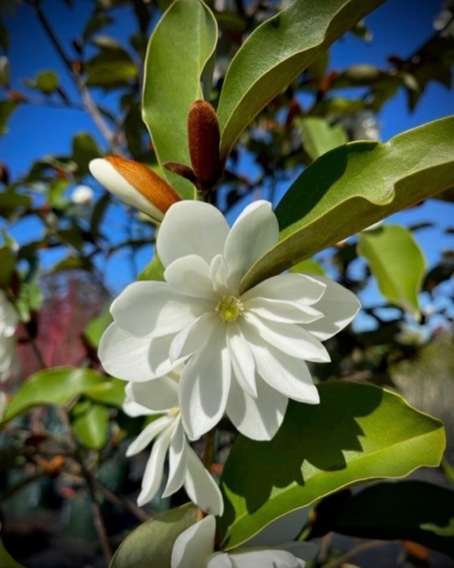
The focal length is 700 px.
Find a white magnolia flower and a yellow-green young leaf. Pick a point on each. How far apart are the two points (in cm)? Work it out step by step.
White magnolia flower: at (224, 321), depth: about 22.0 cm
Yellow-green young leaf: at (324, 454), depth: about 22.3 cm
Gap across the image: about 5.3 cm
Depth gap = 22.3 - 22.0 = 0.3 cm
Total distance = sqrt(gap across the image^2 + depth gap^2) = sqrt(5.3^2 + 0.3^2) = 5.3 cm
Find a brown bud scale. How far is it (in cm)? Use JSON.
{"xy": [204, 142], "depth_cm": 22.0}
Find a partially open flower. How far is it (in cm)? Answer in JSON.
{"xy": [135, 185], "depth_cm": 21.6}
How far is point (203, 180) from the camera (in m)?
0.225
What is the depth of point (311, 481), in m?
0.220
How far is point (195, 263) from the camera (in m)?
0.206
